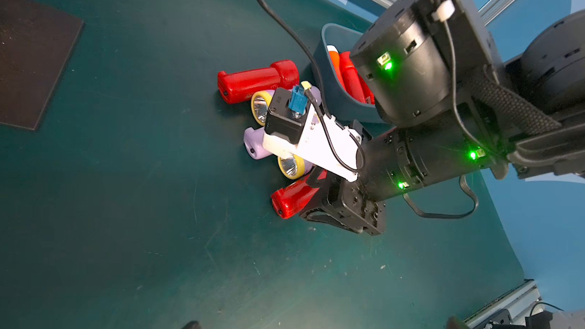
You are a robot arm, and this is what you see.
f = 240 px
the red flashlight at x=292, y=199 less than 44 centimetres from the end effector fingertips
Return a boolean.
Answer: True
Where do I need to move, side to side and up and down, to be pointing at the blue-grey storage box at x=328, y=65? Reply in plain English.
Answer: Pointing the fingers straight at the blue-grey storage box at x=328, y=65 calls for a shift of 0.7 centimetres right and 6.6 centimetres up.
